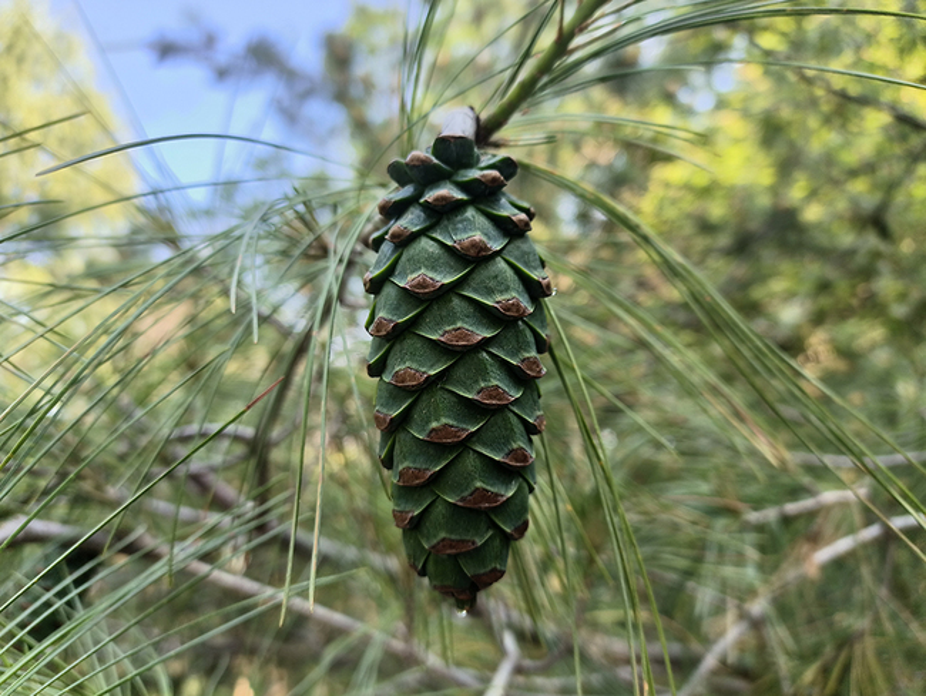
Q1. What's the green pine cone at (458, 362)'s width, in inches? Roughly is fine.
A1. roughly 2 inches

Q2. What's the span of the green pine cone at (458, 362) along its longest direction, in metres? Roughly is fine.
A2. roughly 0.13 metres

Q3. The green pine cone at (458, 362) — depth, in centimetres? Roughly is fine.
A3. roughly 19 centimetres

